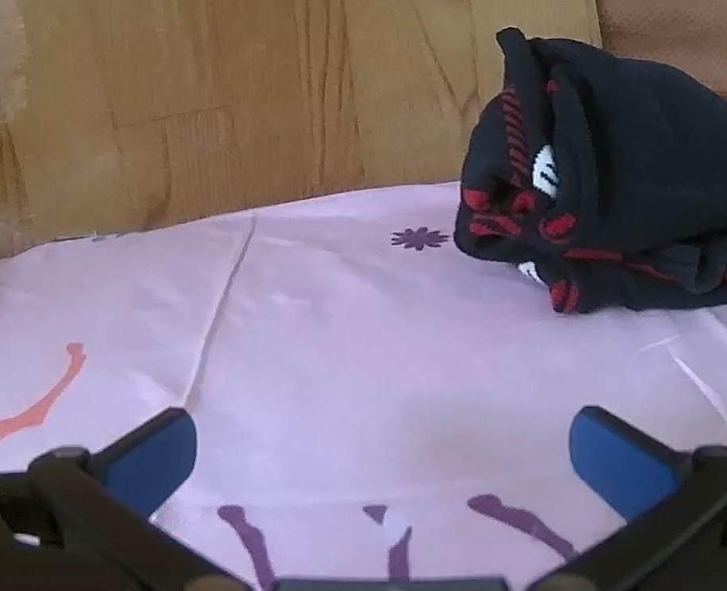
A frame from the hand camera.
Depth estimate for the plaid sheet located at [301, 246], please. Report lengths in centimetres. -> I can't see the plaid sheet here.
Estimate the camera's range to the pink sheet located at [343, 334]. Report lengths in centimetres. -> Looks like 27.6 centimetres.
Quick one: depth of the surface at [108, 146] in centimetres? -> 40.6 centimetres, roughly.
